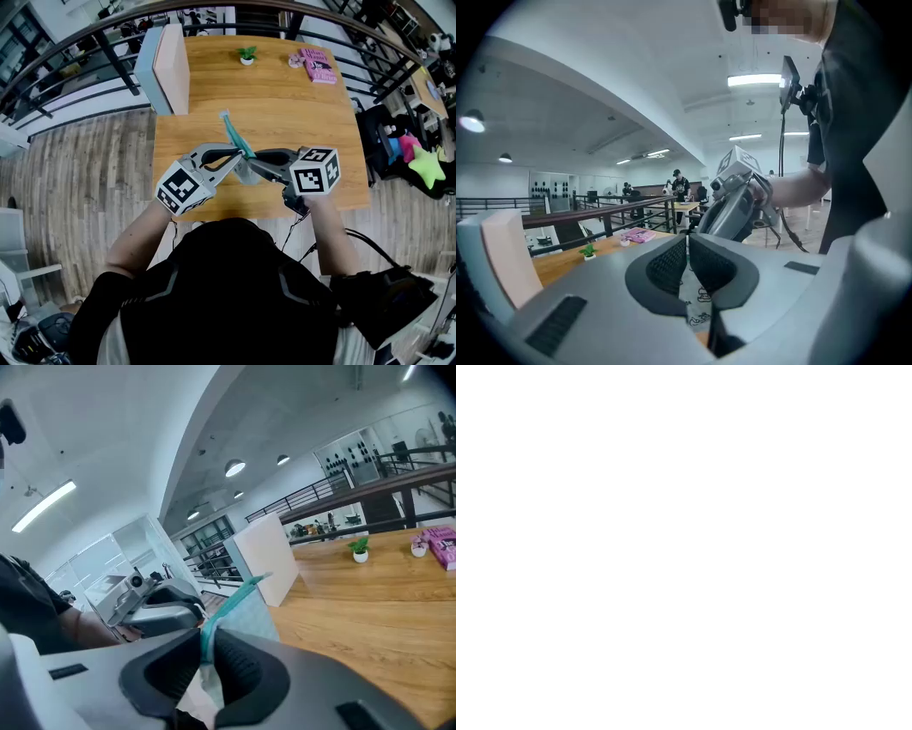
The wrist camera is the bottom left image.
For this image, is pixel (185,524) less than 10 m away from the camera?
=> Yep
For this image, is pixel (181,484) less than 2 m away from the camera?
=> Nope
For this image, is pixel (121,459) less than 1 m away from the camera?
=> Nope
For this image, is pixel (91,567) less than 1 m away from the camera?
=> Nope
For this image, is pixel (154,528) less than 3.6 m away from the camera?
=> Yep
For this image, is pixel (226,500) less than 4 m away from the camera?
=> Nope
